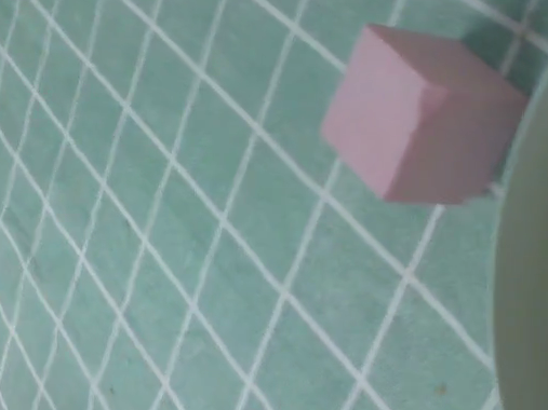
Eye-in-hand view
For this image, determine the depth of the spot at pixel x=389, y=227. Answer in centimetres.
30.6 cm.
How far is the spot at pixel x=43, y=394 from where the picture was taken? Answer in centimetres.
52.8 cm.
Say the depth of the spot at pixel x=206, y=409. Answer in centimetres.
39.3 cm.
Work out which of the spot at pixel x=459, y=311 and the spot at pixel x=5, y=320 is closer to the camera.
The spot at pixel x=459, y=311.
